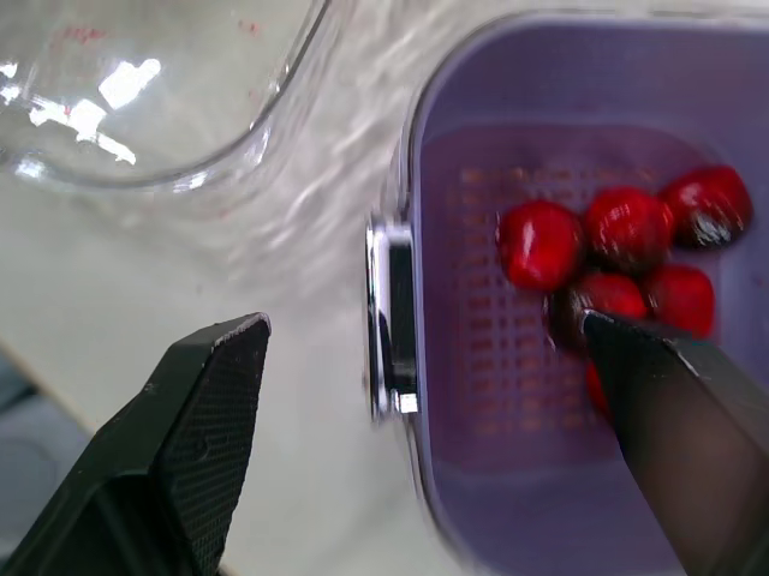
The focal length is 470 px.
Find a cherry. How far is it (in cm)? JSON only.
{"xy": [541, 239], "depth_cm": 16.2}
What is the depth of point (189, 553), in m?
0.062
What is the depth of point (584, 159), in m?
0.177
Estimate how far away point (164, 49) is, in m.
0.174
